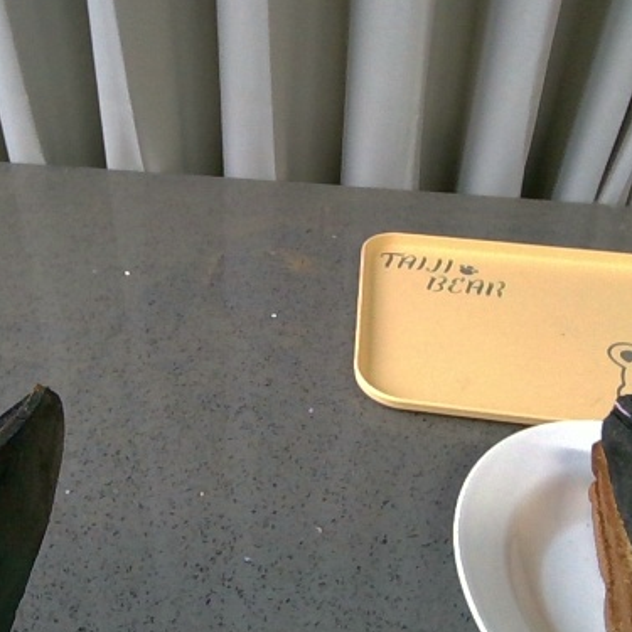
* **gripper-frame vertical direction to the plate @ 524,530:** Down.
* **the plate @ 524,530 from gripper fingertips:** 306 mm.
